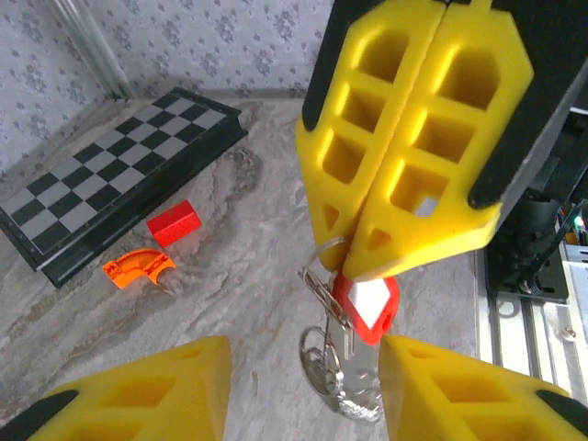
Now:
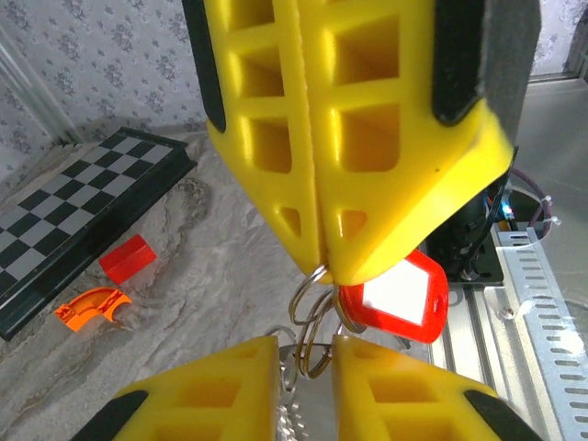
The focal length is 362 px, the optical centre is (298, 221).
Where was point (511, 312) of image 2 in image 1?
[573, 334]
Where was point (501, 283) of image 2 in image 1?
[564, 301]
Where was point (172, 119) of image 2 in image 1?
[224, 83]
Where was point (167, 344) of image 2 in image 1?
[208, 315]
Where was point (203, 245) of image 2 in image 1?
[249, 219]
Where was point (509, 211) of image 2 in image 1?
[581, 224]
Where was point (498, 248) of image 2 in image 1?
[565, 263]
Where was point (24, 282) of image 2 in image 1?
[76, 235]
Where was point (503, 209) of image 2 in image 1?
[574, 221]
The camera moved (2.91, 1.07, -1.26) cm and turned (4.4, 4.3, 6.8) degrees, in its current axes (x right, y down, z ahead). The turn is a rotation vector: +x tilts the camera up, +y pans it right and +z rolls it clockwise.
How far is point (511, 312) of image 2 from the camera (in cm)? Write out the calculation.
In image 1: (573, 334)
Lens distortion: small
With the camera's turn undone = (573, 334) rotated by (-4.4, -4.3, -6.8) degrees = (550, 327)
Parallax in x = 550 − 511 = 39 px
Pixels from centre = 550 − 298 = 252 px
Depth = (focal length × move right − pixels from centre × move ahead) ÷ parallax = (362 × 2.91 − 252 × (-1.26)) ÷ 39 = (1053.42 − (-317.52)) ÷ 39 = 1370.94 ÷ 39 = 35.2 cm
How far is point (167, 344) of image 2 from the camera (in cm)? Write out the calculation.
In image 1: (208, 315)
Lens distortion: small
With the camera's turn undone = (208, 315) rotated by (-4.4, -4.3, -6.8) degrees = (190, 360)
Parallax in x = 190 − 167 = 23 px
Pixels from centre = 190 − 298 = -108 px
Depth = (focal length × move right − pixels from centre × move ahead) ÷ parallax = (362 × 2.91 − (-108) × (-1.26)) ÷ 23 = (1053.42 − 136.08) ÷ 23 = 917.34 ÷ 23 = 39.9 cm
